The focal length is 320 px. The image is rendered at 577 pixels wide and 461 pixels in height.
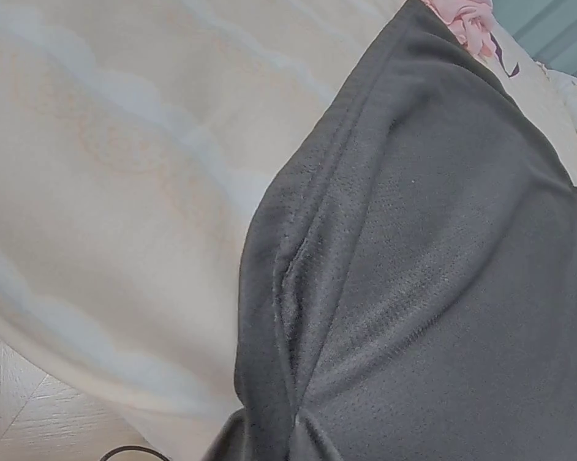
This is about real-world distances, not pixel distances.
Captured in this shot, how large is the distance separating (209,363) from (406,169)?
0.409 ft

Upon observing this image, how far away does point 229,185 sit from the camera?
0.320 ft

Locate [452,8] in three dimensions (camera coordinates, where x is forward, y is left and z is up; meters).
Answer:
(0.335, -0.211, 0.284)

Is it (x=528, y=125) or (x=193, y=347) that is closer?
(x=193, y=347)

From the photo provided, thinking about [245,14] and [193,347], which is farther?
[245,14]

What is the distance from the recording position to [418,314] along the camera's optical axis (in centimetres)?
11.0

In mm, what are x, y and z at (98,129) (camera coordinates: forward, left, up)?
(85, 57, 31)

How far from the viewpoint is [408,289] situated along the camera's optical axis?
112 millimetres

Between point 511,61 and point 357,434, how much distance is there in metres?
0.79

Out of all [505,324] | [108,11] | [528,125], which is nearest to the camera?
[108,11]

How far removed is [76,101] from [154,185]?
40mm

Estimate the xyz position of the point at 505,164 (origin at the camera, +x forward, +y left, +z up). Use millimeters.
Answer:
(216, -165, 51)

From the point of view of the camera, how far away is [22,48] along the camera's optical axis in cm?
8.1

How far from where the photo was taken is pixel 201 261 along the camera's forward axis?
0.09 metres

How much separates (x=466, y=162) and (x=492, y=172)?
29mm

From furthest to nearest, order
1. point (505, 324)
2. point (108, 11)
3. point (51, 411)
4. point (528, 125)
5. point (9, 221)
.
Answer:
point (51, 411), point (528, 125), point (505, 324), point (108, 11), point (9, 221)

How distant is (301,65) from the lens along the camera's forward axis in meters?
0.15

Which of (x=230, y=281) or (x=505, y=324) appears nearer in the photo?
(x=230, y=281)

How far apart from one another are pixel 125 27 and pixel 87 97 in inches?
1.71

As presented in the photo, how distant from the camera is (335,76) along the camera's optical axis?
0.16m

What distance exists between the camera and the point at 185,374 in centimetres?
8.2

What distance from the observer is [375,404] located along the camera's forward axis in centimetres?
9.3
